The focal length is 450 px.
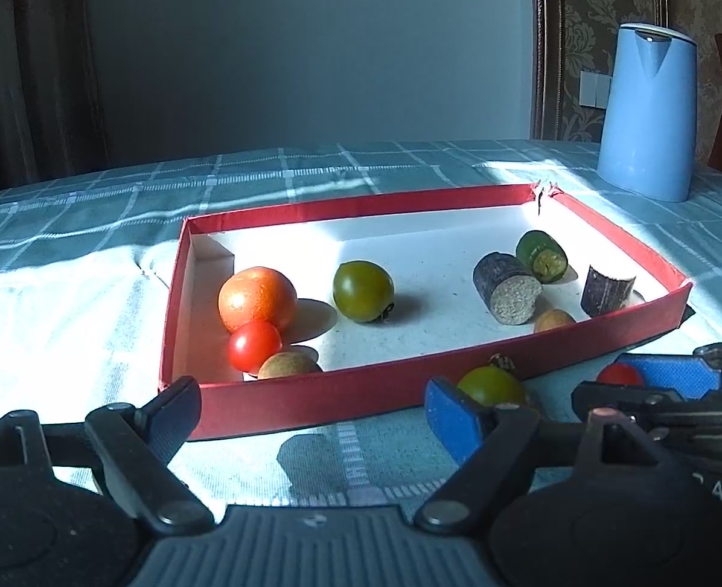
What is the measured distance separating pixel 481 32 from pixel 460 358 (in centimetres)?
108.4

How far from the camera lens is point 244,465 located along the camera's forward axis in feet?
0.560

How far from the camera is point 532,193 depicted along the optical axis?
0.386m

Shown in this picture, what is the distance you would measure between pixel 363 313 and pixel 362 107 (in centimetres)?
99.3

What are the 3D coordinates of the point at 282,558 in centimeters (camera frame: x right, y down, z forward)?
(-1.0, 3.6, 5.2)

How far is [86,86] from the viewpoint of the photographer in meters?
1.023

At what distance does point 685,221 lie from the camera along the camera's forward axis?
1.396 feet

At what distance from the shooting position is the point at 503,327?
0.256 m

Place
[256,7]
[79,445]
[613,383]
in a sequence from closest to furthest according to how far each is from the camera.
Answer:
[79,445], [613,383], [256,7]

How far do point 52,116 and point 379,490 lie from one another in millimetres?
1230

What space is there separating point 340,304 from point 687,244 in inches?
14.02

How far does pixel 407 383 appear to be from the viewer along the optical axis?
0.615 ft

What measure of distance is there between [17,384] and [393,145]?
58.7 cm

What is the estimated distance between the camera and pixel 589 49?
898 millimetres

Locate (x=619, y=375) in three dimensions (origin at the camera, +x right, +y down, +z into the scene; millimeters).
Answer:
(110, 35, 167)

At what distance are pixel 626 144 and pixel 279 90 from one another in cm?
88.5

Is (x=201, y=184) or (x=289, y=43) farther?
(x=289, y=43)

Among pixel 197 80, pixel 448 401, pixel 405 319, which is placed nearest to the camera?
pixel 448 401

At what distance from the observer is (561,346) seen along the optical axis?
206 mm

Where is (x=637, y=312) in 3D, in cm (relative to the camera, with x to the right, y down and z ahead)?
(15.4, 1.2, 21.6)

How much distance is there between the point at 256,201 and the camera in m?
0.438

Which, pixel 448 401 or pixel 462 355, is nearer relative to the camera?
pixel 448 401

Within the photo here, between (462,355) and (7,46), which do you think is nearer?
(462,355)
